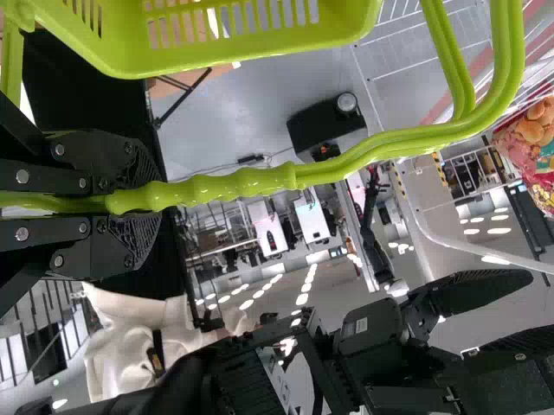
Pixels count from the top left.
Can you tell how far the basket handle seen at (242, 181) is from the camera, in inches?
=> It's roughly 6.0 in from the lens.
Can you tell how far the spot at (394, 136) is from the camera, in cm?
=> It's roughly 15.4 cm from the lens.
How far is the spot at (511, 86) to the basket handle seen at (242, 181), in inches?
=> About 4.7 in, straight-line.
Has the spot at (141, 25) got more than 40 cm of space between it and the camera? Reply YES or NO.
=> NO.
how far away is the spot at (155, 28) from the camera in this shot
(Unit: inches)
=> The camera is 11.8 in from the spot at (155, 28).
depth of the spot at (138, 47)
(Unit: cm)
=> 29.4 cm.
